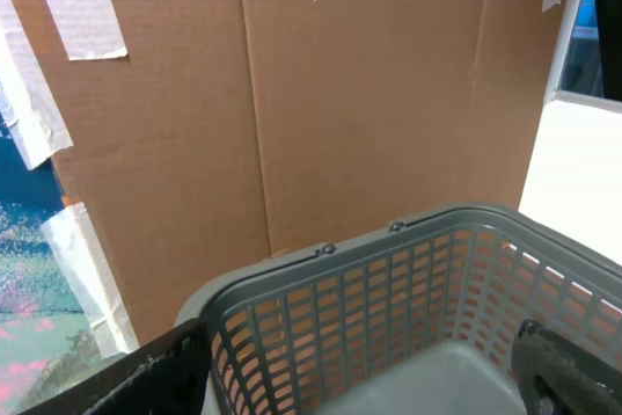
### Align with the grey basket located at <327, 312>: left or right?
Should be left.

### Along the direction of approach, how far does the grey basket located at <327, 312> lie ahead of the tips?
Estimated 10.9 in.

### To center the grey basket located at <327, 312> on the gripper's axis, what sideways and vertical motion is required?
You'd move 1.5 in left and 9.4 in down.

